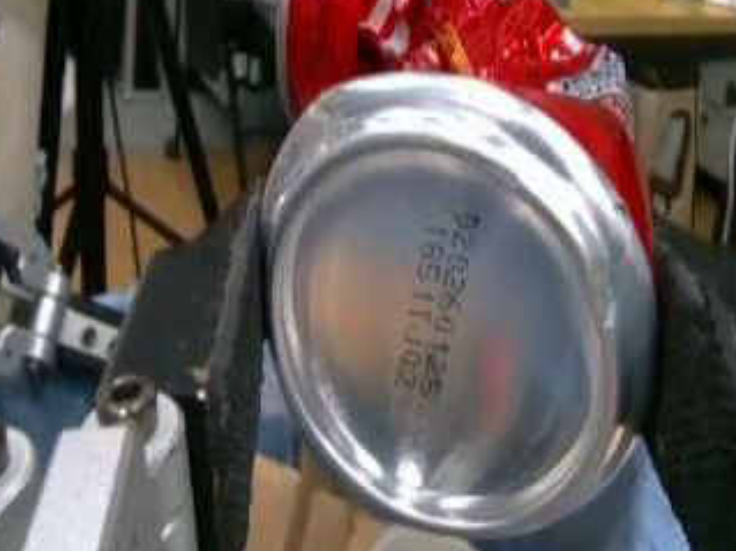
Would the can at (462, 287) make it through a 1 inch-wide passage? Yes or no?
No.

